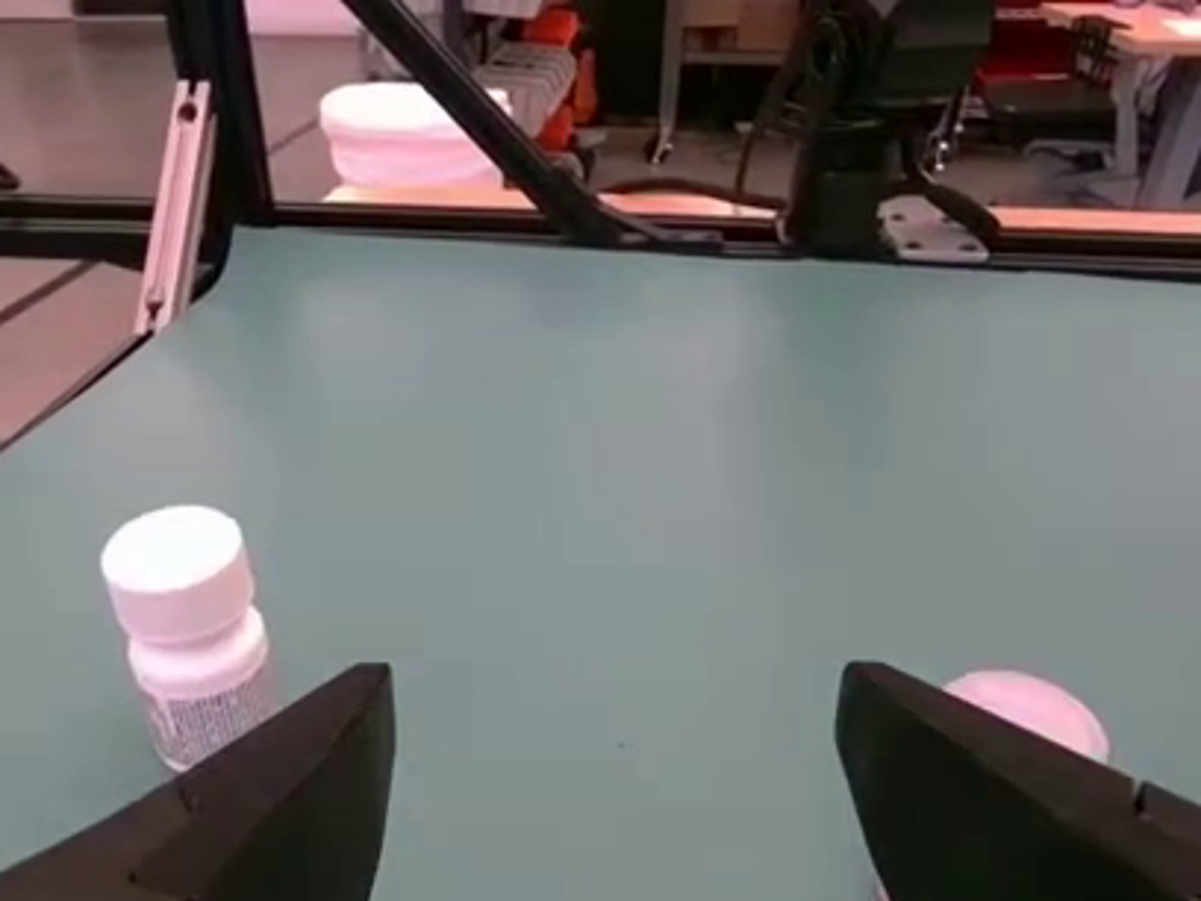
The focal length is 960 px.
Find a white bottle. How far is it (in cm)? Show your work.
Location: (175, 560)
Edge pixels: (126, 653), (256, 615)
Span in the image = sqrt((256 - 126)^2 + (653 - 615)^2) = 135 px
Real span: about 3.3 cm
Depth = focal length * real span / span in the image = 960 * 3.3 / 135 = 23.5 cm
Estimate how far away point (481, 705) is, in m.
0.277
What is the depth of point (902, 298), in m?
0.521
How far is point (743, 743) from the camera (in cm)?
26.5
